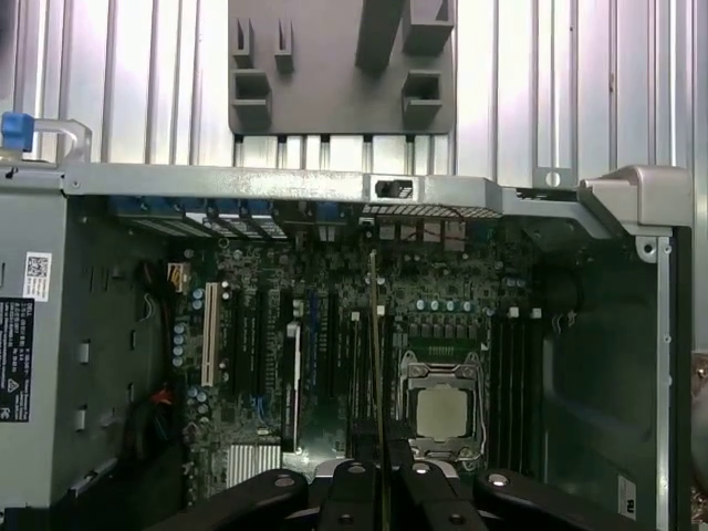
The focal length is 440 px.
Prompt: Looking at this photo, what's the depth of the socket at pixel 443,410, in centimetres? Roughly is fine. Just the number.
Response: 37

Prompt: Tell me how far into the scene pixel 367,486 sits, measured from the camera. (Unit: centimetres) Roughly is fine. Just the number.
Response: 10

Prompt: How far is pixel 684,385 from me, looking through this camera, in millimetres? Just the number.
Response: 238

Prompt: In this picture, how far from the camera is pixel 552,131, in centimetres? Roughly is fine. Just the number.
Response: 42

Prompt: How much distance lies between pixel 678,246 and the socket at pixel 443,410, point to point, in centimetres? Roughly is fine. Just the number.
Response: 22

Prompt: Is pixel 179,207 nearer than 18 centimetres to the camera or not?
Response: no

